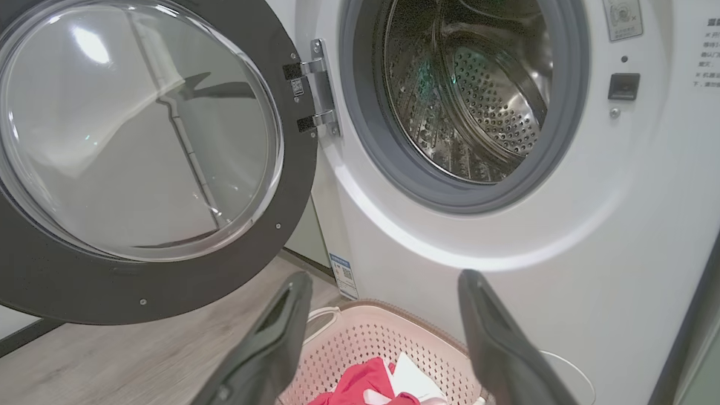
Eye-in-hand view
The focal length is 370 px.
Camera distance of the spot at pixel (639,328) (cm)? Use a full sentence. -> The spot at pixel (639,328) sits 36.3 cm from the camera.
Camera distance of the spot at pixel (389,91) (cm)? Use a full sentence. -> The spot at pixel (389,91) sits 62.3 cm from the camera.
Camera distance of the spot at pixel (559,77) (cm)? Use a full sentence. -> The spot at pixel (559,77) sits 35.3 cm from the camera.
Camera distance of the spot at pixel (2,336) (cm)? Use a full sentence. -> The spot at pixel (2,336) sits 92.0 cm from the camera.
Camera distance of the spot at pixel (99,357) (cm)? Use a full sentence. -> The spot at pixel (99,357) sits 85.9 cm from the camera.
